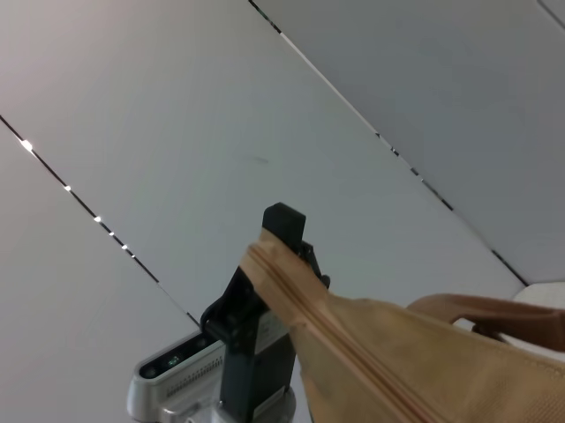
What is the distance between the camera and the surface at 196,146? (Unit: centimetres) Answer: 78.5 cm.
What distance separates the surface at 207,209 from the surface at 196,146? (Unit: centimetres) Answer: 9.4 cm.
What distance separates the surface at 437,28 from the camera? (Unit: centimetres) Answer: 57.9 cm.
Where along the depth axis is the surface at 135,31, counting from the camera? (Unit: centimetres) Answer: 79.1 cm.
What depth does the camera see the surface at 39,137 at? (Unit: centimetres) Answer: 75.7 cm.
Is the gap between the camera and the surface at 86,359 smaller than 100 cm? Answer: Yes.
